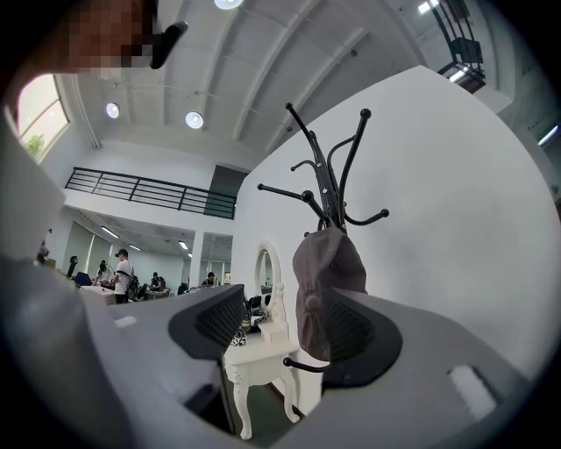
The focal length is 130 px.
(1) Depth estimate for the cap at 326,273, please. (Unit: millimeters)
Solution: Somewhere near 152 millimeters.
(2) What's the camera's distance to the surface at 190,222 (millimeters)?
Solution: Maybe 3142 millimeters.
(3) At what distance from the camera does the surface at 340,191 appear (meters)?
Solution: Around 0.282 meters.
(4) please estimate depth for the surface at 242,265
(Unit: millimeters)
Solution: I'd say 2145 millimeters.
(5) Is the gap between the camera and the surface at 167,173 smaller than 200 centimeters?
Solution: Nope
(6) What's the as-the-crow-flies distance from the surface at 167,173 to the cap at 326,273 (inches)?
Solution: It's about 203.5 inches.
